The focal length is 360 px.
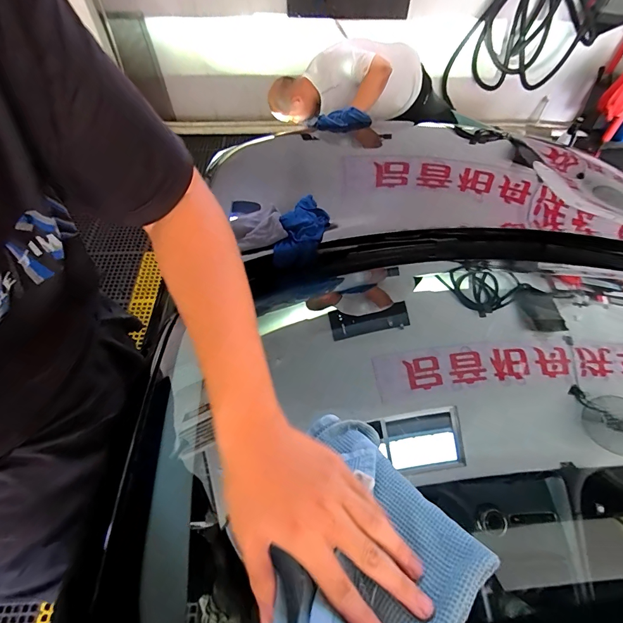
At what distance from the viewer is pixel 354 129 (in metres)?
1.526

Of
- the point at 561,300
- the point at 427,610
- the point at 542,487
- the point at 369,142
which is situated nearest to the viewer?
the point at 427,610

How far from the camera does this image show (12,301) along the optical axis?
294 mm

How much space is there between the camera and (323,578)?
0.247m

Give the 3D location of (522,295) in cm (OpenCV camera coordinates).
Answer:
(71.1, -5.2, 119.8)

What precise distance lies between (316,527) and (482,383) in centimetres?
123.7

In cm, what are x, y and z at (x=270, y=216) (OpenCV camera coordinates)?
(-11.8, -27.4, 102.4)

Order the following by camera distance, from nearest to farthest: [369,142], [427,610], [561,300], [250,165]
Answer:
[427,610]
[561,300]
[369,142]
[250,165]

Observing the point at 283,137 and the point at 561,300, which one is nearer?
the point at 561,300

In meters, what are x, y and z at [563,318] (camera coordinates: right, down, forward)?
(0.791, 0.021, 1.115)

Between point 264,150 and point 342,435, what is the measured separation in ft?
6.016

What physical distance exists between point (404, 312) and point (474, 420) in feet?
1.587

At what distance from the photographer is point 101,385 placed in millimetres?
452

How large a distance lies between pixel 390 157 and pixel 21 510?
1.929 m

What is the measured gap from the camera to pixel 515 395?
124.8 cm

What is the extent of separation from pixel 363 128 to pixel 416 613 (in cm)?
165.0

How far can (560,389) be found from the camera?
1.169 m

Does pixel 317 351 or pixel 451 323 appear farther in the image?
pixel 317 351

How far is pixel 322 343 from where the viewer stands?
1620 millimetres

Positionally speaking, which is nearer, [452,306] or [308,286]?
[308,286]

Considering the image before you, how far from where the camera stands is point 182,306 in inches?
13.37

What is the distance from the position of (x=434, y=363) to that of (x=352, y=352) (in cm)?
34.9

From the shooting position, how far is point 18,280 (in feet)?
0.950
